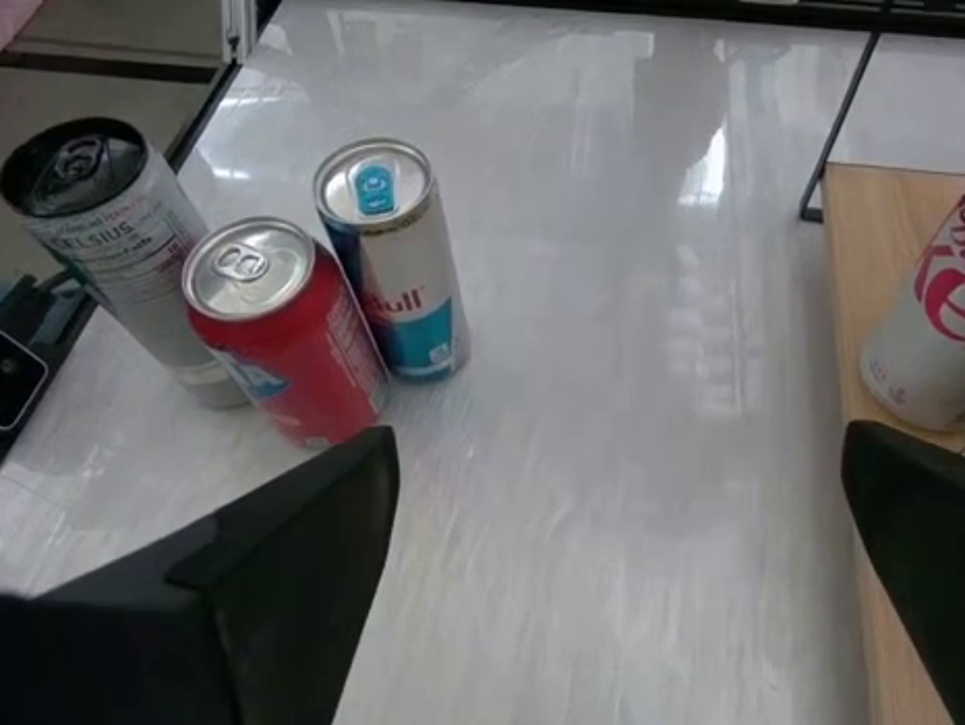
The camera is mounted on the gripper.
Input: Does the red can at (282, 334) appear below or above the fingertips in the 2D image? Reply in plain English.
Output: The red can at (282, 334) appears above the fingertips in the 2D image.
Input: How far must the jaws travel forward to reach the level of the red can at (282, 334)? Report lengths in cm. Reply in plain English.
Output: Looking down the gripper's axis, the fingertips are behind the red can at (282, 334) by 16 centimeters.
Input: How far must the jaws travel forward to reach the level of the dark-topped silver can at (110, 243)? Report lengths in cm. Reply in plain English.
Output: Looking down the gripper's axis, the fingertips are behind the dark-topped silver can at (110, 243) by 16 centimeters.
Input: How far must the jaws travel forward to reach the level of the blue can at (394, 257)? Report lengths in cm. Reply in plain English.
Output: Looking down the gripper's axis, the fingertips are behind the blue can at (394, 257) by 19 centimeters.
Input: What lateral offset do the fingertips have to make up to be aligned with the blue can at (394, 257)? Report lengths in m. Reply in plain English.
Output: The side offset from the fingertips to the blue can at (394, 257) works out to 0.08 meters to the left.
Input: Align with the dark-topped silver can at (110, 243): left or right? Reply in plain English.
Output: The lateral correction needed for the dark-topped silver can at (110, 243) is to the left.
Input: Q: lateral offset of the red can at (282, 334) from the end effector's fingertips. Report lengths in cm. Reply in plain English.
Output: The left/right gap between the gripper fingers and the red can at (282, 334) measures 12 centimeters to the left.
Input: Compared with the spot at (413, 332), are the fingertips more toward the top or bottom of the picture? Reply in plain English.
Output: The fingertips are nearer the bottom of the picture than the spot at (413, 332).
